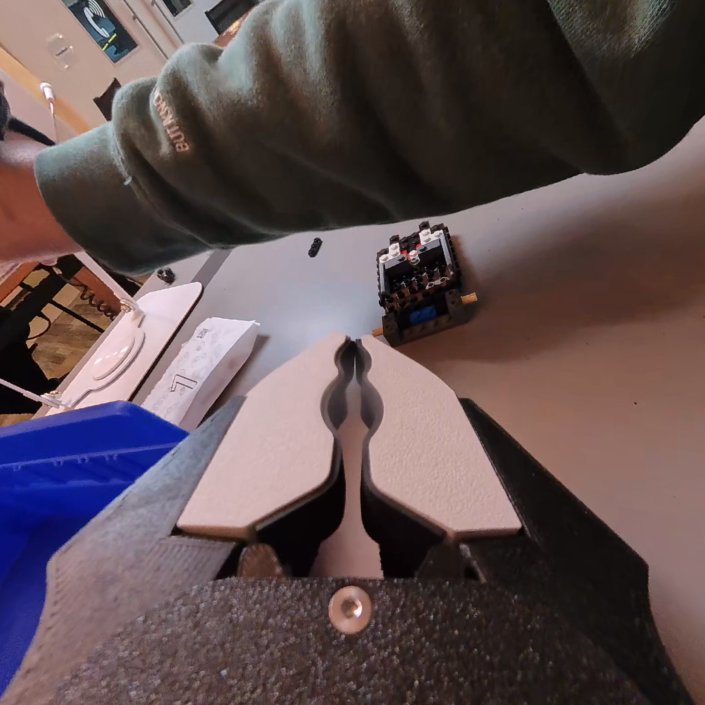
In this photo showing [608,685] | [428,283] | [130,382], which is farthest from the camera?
[130,382]

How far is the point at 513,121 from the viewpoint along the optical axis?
14.3cm

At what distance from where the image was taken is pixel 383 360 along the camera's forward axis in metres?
0.109

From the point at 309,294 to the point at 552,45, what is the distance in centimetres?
21.5

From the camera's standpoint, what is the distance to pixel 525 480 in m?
0.071

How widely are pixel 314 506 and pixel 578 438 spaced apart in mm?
125

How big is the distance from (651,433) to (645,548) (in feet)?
0.136

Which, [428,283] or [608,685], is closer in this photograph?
[608,685]

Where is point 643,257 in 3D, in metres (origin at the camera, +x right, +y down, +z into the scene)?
(0.143, -0.046, 0.174)

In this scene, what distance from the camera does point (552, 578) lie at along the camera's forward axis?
0.055m

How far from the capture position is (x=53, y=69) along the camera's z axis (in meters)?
3.666

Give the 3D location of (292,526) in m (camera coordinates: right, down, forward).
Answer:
(-0.011, 0.033, 0.065)

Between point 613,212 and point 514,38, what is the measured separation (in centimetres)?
11.9

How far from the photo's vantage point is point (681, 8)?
0.109 meters

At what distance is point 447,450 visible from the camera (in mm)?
78

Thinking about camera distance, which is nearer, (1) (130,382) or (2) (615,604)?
(2) (615,604)

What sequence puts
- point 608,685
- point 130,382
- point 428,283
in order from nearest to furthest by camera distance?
point 608,685 → point 428,283 → point 130,382

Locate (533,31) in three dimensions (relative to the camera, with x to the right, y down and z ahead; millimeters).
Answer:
(62, -110, 126)

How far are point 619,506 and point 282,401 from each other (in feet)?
0.409

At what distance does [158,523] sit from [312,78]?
0.524 feet

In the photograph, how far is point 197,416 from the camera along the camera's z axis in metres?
0.266

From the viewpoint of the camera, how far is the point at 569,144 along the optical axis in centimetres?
14.7

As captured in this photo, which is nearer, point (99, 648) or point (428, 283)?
point (99, 648)
